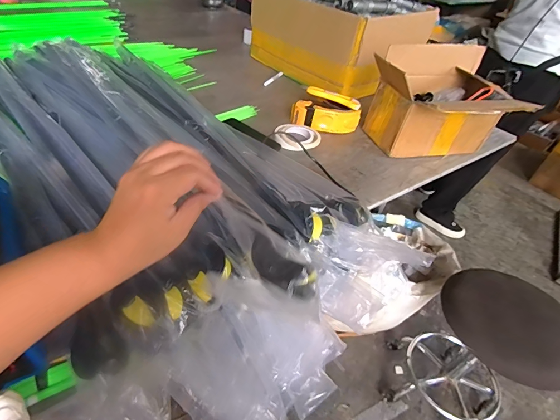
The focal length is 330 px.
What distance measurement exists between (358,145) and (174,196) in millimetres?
631

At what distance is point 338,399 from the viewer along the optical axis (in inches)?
43.06

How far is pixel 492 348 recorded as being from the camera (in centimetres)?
80.5

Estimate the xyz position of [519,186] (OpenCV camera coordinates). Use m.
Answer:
(1.428, -0.143, 2.084)

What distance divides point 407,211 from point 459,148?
105.1 centimetres

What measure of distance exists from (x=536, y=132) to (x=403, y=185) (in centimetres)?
228.2

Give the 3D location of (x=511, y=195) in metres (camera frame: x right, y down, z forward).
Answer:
(1.319, -0.085, 1.987)

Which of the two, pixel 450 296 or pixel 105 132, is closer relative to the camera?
pixel 105 132

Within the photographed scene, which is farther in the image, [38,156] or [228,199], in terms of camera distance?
[38,156]

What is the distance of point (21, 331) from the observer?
0.715 feet

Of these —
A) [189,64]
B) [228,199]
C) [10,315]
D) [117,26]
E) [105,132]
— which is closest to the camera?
[10,315]

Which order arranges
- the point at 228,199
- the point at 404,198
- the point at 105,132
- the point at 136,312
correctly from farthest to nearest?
the point at 404,198
the point at 105,132
the point at 136,312
the point at 228,199

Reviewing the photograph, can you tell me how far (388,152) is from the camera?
0.772m

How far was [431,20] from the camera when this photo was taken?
0.990 meters

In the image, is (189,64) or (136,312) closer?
(136,312)

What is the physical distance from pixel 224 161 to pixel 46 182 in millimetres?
294

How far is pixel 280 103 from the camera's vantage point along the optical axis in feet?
3.080

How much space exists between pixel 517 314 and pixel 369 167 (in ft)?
1.741

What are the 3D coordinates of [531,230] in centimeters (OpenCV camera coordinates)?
(126.7, 10.6, 176.8)

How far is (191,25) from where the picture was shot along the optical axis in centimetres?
147.1

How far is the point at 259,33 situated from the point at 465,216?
1.404 meters

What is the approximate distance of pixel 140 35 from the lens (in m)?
1.256

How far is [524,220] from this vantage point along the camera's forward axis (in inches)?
71.59
